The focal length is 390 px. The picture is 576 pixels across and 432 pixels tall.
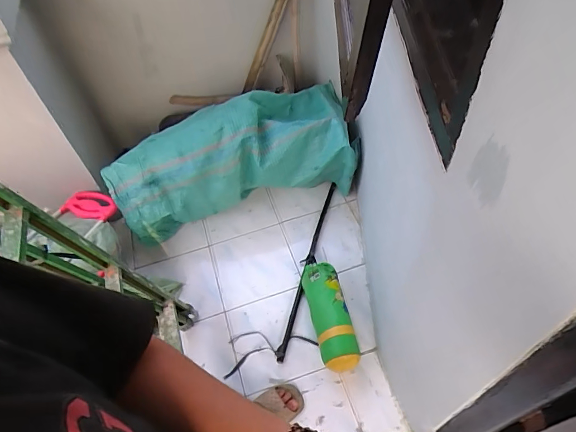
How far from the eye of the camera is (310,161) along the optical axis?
58.55 inches

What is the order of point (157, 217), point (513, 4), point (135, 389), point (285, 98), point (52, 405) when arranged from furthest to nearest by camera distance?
point (285, 98) → point (157, 217) → point (513, 4) → point (135, 389) → point (52, 405)

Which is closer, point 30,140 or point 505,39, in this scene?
point 505,39

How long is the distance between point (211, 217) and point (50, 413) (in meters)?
1.394

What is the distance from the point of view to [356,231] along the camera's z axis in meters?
1.571

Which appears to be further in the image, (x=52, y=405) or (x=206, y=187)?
(x=206, y=187)

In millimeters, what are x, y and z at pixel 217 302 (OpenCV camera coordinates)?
(-250, 307, 1388)

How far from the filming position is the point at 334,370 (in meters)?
1.200

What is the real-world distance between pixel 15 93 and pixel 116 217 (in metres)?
0.636

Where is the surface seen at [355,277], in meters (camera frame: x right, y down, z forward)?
(0.244, 0.220, 1.414)

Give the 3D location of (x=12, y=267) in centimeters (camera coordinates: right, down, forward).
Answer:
(-17.9, 3.3, 25.5)

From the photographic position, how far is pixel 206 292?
4.604 feet

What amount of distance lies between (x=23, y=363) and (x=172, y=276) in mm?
1305

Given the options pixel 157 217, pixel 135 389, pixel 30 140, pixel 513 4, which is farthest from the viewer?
pixel 157 217

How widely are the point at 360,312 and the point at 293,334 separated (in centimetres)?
23.8

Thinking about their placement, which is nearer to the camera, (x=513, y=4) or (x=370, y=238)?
(x=513, y=4)

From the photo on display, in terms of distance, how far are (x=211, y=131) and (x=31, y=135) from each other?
0.568 meters

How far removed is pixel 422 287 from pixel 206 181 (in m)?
0.831

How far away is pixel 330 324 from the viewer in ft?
3.948

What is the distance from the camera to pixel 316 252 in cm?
146.3

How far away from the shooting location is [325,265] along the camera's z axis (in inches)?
52.38

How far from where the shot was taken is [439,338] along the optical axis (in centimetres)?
118.3

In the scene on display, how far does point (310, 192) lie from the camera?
1.685 meters
